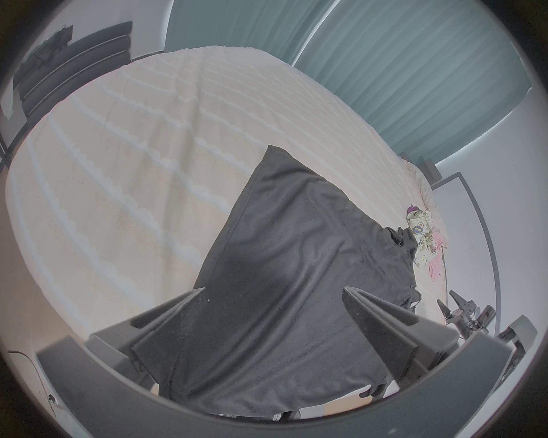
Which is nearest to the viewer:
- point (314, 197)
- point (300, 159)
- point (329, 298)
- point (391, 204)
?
point (329, 298)

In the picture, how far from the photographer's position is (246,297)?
16.1cm

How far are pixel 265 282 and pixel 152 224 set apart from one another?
0.510ft

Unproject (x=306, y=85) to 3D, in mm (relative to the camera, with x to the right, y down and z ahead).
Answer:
(175, -718, 614)

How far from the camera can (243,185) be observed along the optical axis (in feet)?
0.72

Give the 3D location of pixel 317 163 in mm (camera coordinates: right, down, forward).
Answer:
(103, -131, 327)

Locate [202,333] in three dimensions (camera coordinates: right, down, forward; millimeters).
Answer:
(-76, 123, 125)

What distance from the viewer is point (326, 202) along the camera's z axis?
0.28 meters

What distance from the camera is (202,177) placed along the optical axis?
19.4 centimetres

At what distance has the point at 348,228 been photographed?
0.921ft

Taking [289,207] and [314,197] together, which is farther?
[314,197]

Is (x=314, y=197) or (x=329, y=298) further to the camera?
(x=314, y=197)

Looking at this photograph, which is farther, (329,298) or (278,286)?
(329,298)

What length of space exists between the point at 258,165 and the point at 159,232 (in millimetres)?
179

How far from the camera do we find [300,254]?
0.22 m

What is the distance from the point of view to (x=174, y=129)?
19.5 cm

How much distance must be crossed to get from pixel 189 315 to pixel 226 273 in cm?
9.3

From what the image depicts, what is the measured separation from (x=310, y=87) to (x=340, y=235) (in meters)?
0.84

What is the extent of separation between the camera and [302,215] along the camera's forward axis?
24.5 centimetres

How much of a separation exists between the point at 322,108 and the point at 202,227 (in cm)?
68.3

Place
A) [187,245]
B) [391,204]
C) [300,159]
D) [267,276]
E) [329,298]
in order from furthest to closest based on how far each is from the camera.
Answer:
[391,204]
[300,159]
[329,298]
[267,276]
[187,245]

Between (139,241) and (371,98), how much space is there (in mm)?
1720

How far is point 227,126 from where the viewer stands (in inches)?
9.88
